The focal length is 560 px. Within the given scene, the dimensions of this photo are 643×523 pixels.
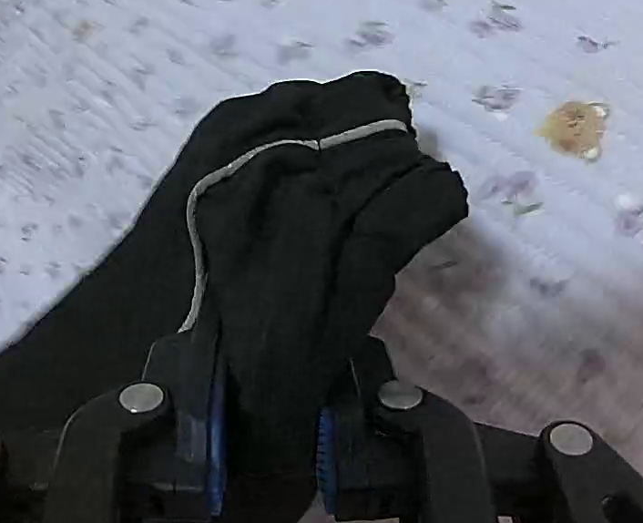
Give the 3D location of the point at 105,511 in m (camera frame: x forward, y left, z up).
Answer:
(0.063, 0.026, -0.032)

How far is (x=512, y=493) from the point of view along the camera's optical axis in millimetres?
77

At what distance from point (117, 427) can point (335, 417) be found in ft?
0.112

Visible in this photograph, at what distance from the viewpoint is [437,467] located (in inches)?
2.92

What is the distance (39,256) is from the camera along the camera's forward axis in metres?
0.366

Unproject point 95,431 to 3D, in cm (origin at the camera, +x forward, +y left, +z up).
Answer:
(7.6, 3.2, -2.6)

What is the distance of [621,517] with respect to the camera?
0.066 m

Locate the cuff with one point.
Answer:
(351, 123)

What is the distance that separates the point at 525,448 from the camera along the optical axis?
8.2cm

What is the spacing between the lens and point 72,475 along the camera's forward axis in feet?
0.222

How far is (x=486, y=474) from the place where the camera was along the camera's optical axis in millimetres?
77

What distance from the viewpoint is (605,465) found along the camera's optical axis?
0.072 metres
